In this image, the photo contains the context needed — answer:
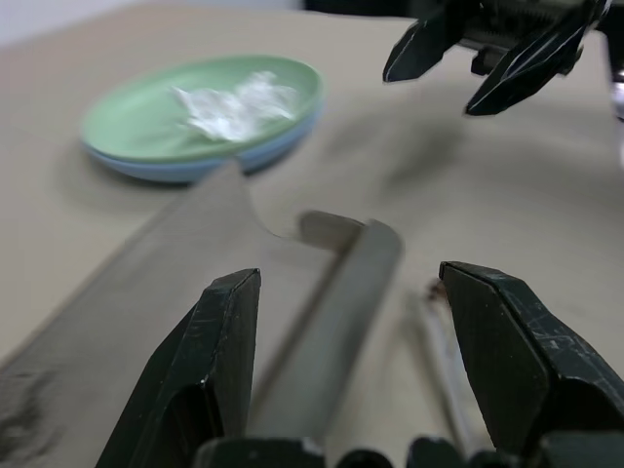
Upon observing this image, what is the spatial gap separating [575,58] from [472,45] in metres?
0.066

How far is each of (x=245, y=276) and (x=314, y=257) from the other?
11.2 centimetres

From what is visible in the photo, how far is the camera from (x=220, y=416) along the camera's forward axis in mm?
63

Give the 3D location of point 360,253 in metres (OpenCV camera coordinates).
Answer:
(0.020, 0.007, 0.165)

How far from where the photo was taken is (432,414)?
148 millimetres

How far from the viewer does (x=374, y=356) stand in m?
0.166

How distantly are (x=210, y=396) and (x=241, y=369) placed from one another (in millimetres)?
16

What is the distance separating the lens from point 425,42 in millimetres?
212

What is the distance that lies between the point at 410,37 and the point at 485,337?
179 millimetres

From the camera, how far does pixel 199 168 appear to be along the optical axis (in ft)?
0.796

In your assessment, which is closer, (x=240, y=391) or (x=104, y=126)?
(x=240, y=391)

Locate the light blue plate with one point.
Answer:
(186,168)

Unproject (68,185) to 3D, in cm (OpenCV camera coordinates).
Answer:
(-17.9, -3.7, 27.9)

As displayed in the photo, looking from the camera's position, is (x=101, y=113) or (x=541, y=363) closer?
(x=541, y=363)

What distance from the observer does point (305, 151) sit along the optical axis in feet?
0.951

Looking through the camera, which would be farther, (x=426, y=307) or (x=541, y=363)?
(x=426, y=307)

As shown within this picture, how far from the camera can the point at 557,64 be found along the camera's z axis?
18.2 centimetres

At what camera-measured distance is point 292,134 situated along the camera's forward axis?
10.48 inches
